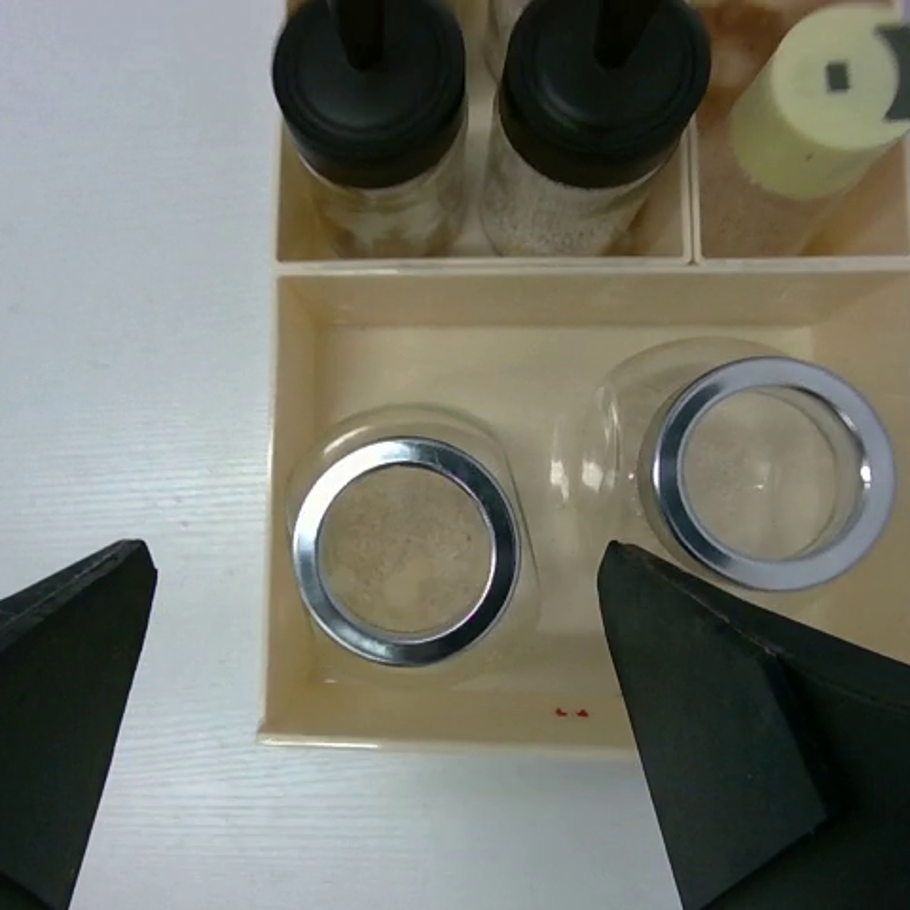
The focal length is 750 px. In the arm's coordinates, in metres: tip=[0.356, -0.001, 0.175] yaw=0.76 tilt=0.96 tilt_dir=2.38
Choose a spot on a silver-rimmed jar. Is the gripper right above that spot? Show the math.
Silver-rimmed jar: pixel (728, 455)
Where the gripper would land: (394, 548)
Error right in the image ≈ 0.136 m
Error up in the image ≈ 0.035 m
Image right, in the arm's axes = (cos(yaw), sin(yaw)) = (cos(0.76), sin(0.76)) = (0.725, 0.689)
Image up, in the arm's axes = (-sin(yaw), cos(yaw)) = (-0.689, 0.725)
Move = error right * image right + error up * image up = 0.136 * (0.725, 0.689) + 0.035 * (-0.689, 0.725) = (0.074, 0.119) m
New position = tip + move = (0.356, -0.001) + (0.074, 0.119) = (0.430, 0.118) m
Length of the move = sqrt(0.074^2 + 0.119^2) = 0.140 m
Lined up (within 0.02 m)? 0.140 >= 0.02, so no
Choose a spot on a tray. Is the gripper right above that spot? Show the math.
Tray: pixel (501, 340)
Where the gripper would land: (394, 548)
Error right in the image ≈ 0.042 m
Error up in the image ≈ 0.088 m
Image right, in the arm's axes = (cos(yaw), sin(yaw)) = (cos(0.76), sin(0.76)) = (0.725, 0.689)
Image up, in the arm's axes = (-sin(yaw), cos(yaw)) = (-0.689, 0.725)
Move = error right * image right + error up * image up = 0.042 * (0.725, 0.689) + 0.088 * (-0.689, 0.725) = (-0.030, 0.093) m
New position = tip + move = (0.356, -0.001) + (-0.030, 0.093) = (0.326, 0.092) m
Length of the move = sqrt((-0.030)^2 + 0.093^2) = 0.098 m
Lined up (within 0.02 m)? 0.098 >= 0.02, so no
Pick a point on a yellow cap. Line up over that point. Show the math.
Yellow cap: pixel (842, 90)
Where the gripper would land: (394, 548)
Error right in the image ≈ 0.135 m
Error up in the image ≈ 0.134 m
Image right, in the arm's axes = (cos(yaw), sin(yaw)) = (cos(0.76), sin(0.76)) = (0.725, 0.689)
Image up, in the arm's axes = (-sin(yaw), cos(yaw)) = (-0.689, 0.725)
Move = error right * image right + error up * image up = 0.135 * (0.725, 0.689) + 0.134 * (-0.689, 0.725) = (0.006, 0.190) m
New position = tip + move = (0.356, -0.001) + (0.006, 0.190) = (0.362, 0.189) m
Length of the move = sqrt(0.006^2 + 0.190^2) = 0.190 m
Lined up already (within 0.02 m)? 0.190 >= 0.02, so no
